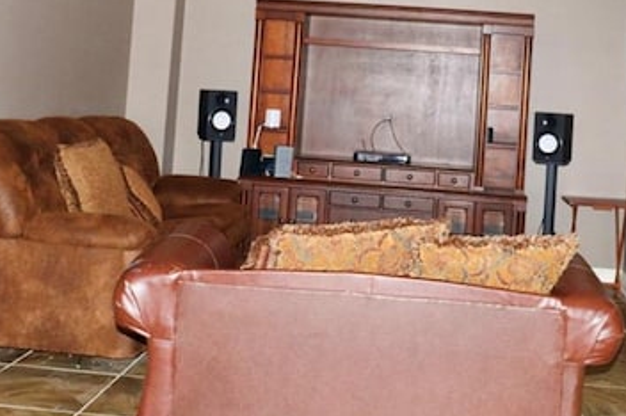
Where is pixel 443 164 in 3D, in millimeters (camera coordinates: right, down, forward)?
(1034, -344, 6765)

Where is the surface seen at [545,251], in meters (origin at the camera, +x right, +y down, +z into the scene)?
(0.66, 0.12, 2.42)

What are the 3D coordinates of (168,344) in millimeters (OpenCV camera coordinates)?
(-407, 383, 2446)

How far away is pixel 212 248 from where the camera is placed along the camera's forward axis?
2715mm

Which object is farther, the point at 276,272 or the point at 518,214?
the point at 518,214

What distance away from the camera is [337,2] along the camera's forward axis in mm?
6649

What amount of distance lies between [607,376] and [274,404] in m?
2.27

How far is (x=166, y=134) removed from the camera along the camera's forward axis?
6.65 metres

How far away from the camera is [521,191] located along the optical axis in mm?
6348

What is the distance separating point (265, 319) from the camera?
2404 millimetres

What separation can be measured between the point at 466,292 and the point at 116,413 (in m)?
1.67

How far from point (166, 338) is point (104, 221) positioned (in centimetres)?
158

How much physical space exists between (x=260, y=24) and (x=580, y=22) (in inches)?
96.8

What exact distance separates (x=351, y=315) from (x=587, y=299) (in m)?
0.65

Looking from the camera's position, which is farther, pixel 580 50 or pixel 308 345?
pixel 580 50

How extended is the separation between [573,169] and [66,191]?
3.99m

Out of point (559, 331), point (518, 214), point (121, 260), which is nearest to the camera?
point (559, 331)

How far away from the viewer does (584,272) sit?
2.56m

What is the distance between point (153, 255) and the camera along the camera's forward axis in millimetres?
2526

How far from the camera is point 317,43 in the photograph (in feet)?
22.2

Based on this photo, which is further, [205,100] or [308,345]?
[205,100]

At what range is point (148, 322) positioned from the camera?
2.44 meters

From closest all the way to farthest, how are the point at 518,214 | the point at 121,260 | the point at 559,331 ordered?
the point at 559,331 → the point at 121,260 → the point at 518,214
